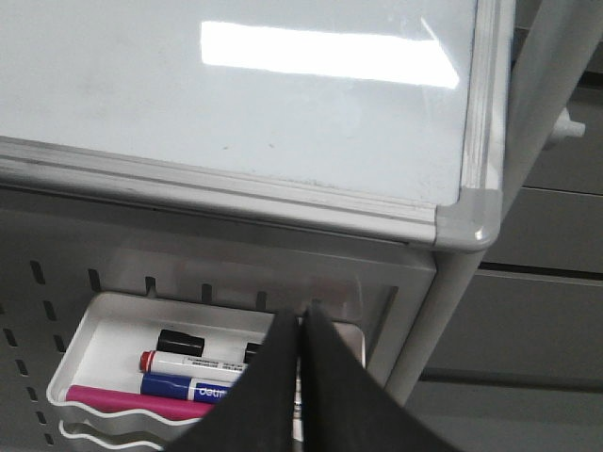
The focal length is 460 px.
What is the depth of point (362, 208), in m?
0.226
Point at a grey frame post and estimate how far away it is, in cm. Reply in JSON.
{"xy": [452, 301], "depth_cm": 30.9}
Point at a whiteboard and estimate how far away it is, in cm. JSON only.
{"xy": [208, 123], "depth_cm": 22.8}
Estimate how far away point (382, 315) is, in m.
0.341
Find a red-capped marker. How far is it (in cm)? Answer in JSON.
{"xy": [189, 362], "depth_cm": 32.2}
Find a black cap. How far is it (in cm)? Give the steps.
Position in the image: (181, 342)
Edge pixels: (159, 339), (203, 346)
Apparent span = √((203 - 159)² + (346 - 339)²) = 45 px
True span ≈ 3.2 cm
Distance = focal length × true span / apparent span = 460 × 3.2 / 45 = 32.7 cm
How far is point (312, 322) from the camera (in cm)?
10.3
